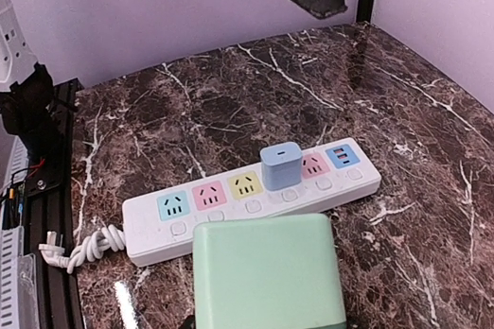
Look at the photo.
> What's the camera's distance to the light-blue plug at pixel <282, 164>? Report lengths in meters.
~0.334 m
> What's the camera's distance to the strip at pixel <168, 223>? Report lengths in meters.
~0.331 m
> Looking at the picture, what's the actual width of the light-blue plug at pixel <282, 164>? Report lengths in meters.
~0.043 m
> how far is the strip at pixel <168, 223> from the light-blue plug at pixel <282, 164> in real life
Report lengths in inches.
~5.4 in
